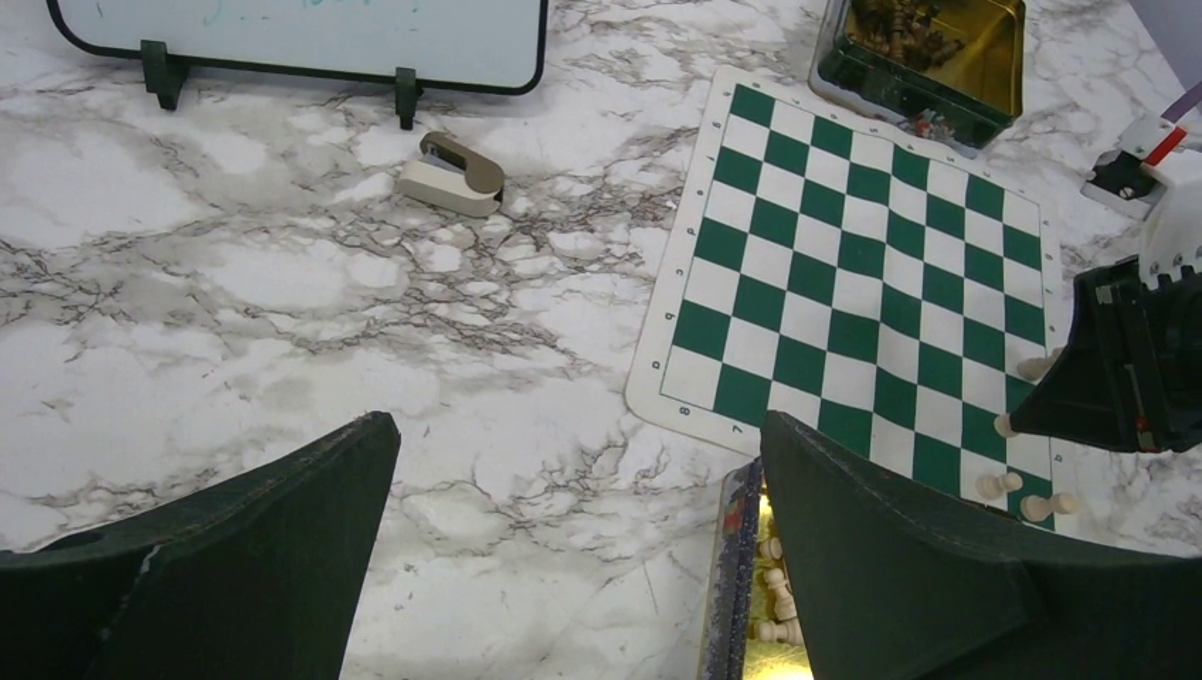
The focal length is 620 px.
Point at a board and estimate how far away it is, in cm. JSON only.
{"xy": [469, 43], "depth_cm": 41.6}
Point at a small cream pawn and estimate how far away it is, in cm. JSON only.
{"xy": [1036, 506], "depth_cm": 41.7}
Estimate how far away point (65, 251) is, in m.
0.353
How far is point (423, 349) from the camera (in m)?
0.377
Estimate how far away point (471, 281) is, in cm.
40.1
